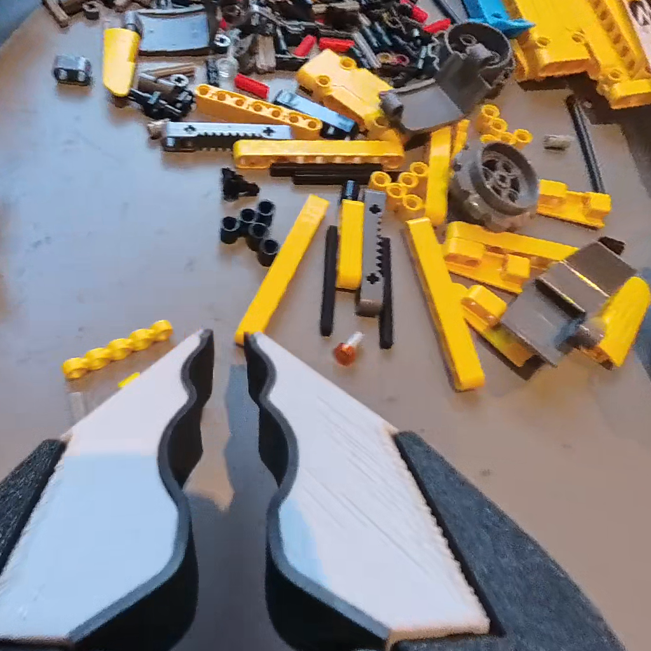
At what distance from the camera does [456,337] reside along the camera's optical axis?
19.4 centimetres

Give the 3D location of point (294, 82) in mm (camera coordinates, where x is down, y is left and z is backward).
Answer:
(-108, 19, -251)

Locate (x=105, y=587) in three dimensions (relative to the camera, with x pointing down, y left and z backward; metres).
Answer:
(0.035, 0.029, -0.060)

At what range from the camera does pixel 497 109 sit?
25.5 cm

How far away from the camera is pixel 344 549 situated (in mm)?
72

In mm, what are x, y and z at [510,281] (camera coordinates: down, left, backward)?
(-14, -67, -218)

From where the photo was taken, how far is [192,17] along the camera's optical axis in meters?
0.250

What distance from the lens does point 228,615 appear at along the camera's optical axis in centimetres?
13.9

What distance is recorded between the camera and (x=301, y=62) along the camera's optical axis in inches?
9.92

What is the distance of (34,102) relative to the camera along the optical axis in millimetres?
213

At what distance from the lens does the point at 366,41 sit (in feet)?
0.877

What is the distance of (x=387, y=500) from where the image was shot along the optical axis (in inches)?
3.26
